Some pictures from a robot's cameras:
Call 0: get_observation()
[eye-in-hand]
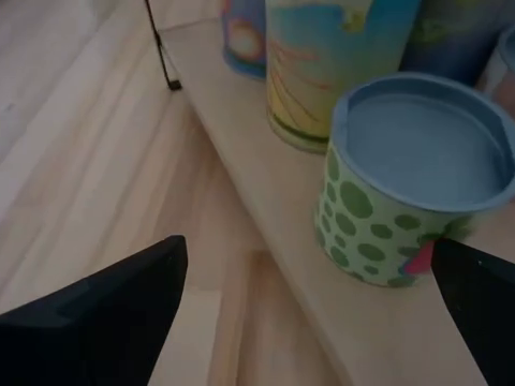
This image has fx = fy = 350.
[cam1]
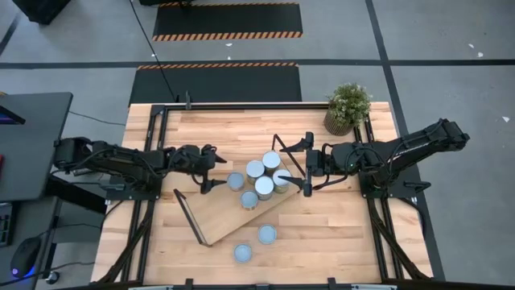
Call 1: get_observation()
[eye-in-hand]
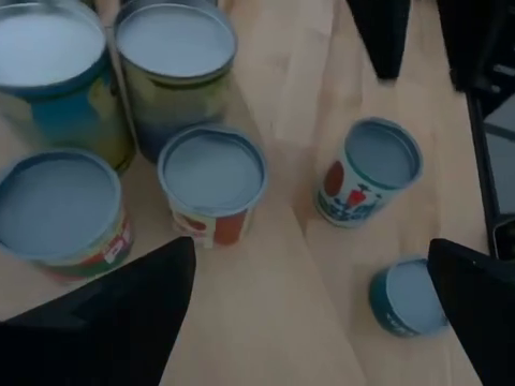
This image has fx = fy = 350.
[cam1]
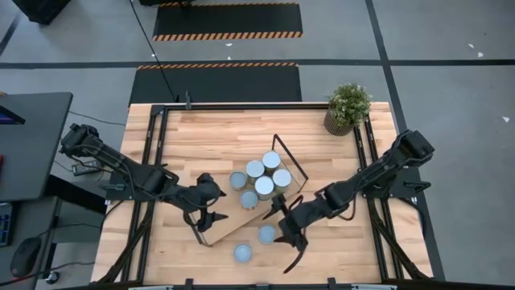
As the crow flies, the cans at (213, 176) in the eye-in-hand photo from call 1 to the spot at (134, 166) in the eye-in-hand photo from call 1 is 7.9 cm.
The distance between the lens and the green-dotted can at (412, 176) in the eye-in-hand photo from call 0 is 10.6 cm.
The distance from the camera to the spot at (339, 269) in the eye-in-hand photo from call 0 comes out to 13.7 cm.
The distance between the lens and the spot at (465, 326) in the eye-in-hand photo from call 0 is 8.8 cm.
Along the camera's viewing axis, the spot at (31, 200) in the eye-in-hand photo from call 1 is 18.8 cm out.
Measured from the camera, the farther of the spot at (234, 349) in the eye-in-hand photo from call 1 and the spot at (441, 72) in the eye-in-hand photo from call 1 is the spot at (441, 72) in the eye-in-hand photo from call 1.
